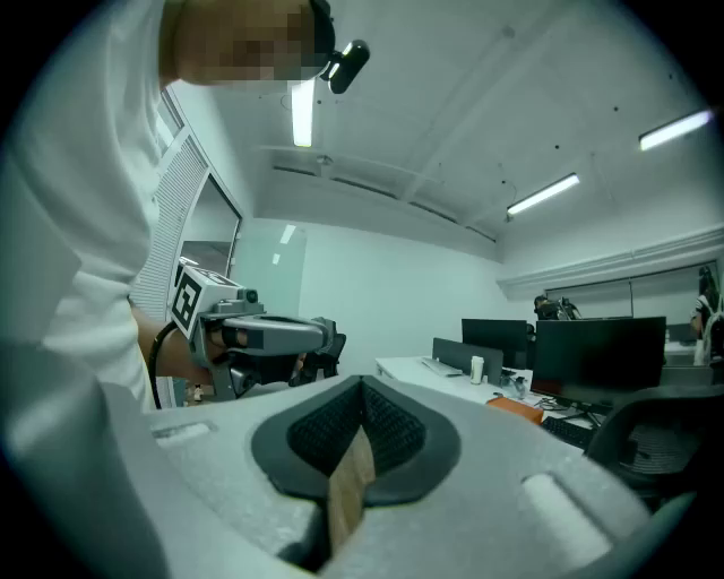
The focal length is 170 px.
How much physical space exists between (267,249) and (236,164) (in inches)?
44.12

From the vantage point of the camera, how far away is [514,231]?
10.622ft

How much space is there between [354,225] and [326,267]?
2.879ft

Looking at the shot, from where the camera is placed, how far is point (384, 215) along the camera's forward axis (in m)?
2.890

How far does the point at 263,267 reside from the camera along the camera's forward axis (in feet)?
6.728

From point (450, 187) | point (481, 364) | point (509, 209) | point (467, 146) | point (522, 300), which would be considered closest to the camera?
point (481, 364)

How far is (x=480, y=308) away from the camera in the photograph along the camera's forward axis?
10.140ft

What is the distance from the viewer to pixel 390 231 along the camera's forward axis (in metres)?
2.865

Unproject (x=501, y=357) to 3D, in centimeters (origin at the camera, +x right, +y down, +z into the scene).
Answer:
(96.1, 47.9, 94.8)

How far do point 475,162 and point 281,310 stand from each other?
3.584 m

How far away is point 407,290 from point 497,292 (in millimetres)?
2419

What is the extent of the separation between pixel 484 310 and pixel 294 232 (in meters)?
3.826

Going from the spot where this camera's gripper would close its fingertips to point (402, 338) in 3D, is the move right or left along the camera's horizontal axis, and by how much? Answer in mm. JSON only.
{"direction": "right", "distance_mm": 610}

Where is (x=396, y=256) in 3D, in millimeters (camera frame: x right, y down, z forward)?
(541, -536, 2725)

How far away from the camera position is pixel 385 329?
2.505 m

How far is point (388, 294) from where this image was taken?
2.594m

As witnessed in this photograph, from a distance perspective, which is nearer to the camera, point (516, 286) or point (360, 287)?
point (360, 287)

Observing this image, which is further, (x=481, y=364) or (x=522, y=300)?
(x=522, y=300)

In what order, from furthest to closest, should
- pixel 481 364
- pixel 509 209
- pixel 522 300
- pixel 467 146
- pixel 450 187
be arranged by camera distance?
pixel 522 300, pixel 450 187, pixel 509 209, pixel 467 146, pixel 481 364

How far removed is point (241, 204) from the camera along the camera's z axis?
178.3 centimetres

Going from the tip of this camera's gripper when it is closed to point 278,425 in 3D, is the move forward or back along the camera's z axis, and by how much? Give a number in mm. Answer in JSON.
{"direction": "back", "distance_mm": 58}

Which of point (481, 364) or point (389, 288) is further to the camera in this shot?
point (389, 288)

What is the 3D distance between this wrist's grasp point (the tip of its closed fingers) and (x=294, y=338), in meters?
0.078

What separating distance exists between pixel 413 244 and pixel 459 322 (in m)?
1.674

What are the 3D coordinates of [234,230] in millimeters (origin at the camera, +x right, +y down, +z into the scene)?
(-1687, -774, 1870)

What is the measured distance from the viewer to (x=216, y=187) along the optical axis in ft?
4.080

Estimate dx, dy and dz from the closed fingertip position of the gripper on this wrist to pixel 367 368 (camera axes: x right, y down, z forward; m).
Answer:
(0.062, 1.106, 2.260)
